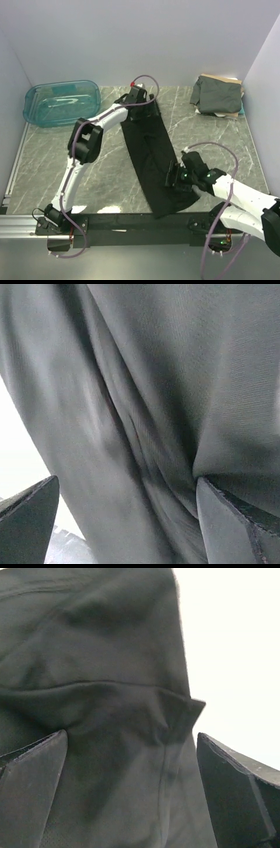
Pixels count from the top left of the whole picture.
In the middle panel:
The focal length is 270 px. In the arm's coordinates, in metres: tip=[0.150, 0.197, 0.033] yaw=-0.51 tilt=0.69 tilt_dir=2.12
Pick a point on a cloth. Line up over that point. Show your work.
Cloth: at (173, 375)
Where the gripper would land: (146, 466)
Error right in the picture ~ 0.011 m
Error up in the picture ~ 0.056 m
Picture right, in the arm's axes = (cos(yaw), sin(yaw)) = (cos(-0.51), sin(-0.51)) = (0.873, -0.488)
Picture up, in the arm's axes = (-sin(yaw), cos(yaw)) = (0.488, 0.873)
Move = error right * picture right + error up * picture up = 0.011 * (0.873, -0.488) + 0.056 * (0.488, 0.873) = (0.037, 0.044) m
New position = tip + move = (0.150, 0.197) + (0.037, 0.044) = (0.187, 0.241) m
Distance to move = sqrt(0.037**2 + 0.044**2) = 0.057 m
Lined up to begin with (within 0.02 m)? 0.057 >= 0.02, so no
